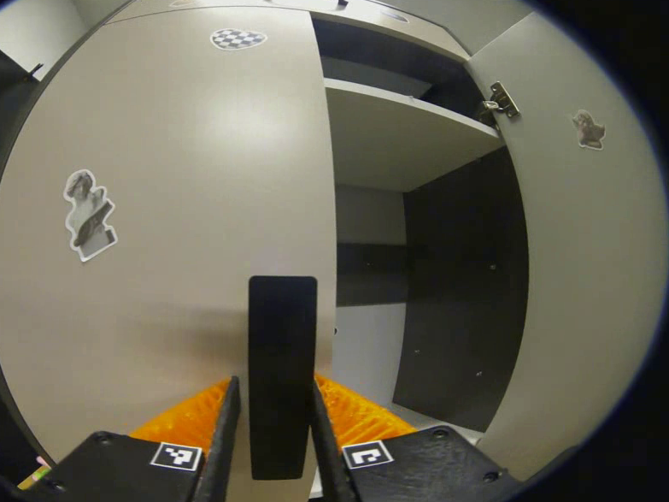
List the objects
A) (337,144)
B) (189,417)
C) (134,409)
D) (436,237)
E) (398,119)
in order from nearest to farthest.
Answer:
1. (189,417)
2. (134,409)
3. (398,119)
4. (337,144)
5. (436,237)

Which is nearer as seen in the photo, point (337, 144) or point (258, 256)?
point (258, 256)

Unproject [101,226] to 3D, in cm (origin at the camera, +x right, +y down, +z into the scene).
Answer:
(-12.3, -1.7, 10.7)

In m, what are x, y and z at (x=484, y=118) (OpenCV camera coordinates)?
(0.182, -0.168, 0.245)

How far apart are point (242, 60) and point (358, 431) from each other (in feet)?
0.839

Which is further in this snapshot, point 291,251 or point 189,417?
point 291,251

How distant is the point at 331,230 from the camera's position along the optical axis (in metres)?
0.155

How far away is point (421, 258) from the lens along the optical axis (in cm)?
40.3

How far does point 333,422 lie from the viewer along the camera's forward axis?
8.6 centimetres

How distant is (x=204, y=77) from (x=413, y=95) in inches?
12.75

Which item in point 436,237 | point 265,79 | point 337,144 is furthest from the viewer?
point 436,237

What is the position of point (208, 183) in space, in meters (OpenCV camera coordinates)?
(-0.067, -0.043, 0.133)

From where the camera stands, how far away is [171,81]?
0.129m

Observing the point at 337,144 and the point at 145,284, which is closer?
the point at 145,284

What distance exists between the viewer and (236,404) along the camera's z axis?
4.09 inches

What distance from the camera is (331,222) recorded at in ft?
0.511

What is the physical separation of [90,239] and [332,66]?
0.355 meters

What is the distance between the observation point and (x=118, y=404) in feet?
0.319

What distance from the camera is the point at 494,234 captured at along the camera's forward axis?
27.0cm

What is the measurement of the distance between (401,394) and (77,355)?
1.538 ft

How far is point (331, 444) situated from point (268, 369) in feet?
0.170

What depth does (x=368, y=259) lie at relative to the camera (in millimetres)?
424

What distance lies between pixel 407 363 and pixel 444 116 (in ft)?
1.317
